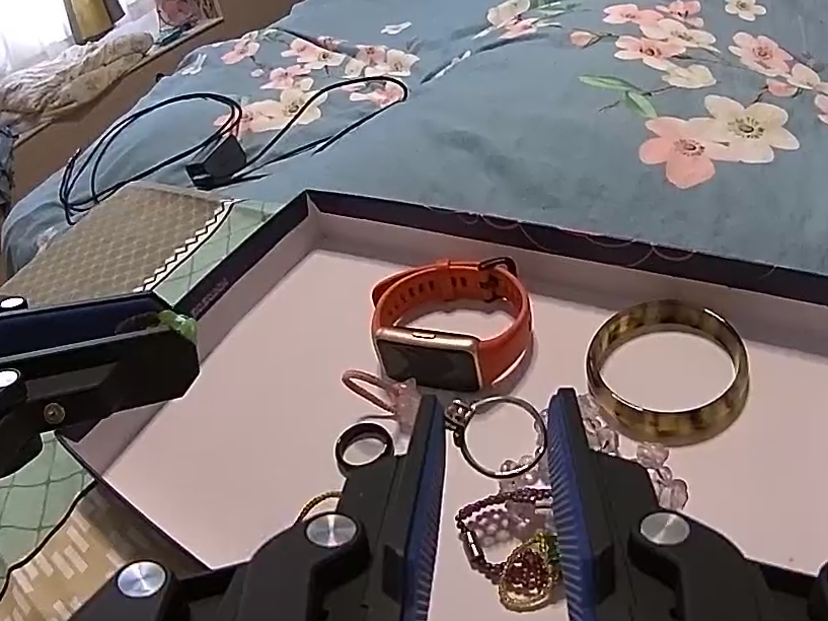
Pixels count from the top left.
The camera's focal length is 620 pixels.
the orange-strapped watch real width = 2.5 inches
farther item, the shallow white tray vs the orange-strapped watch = The orange-strapped watch
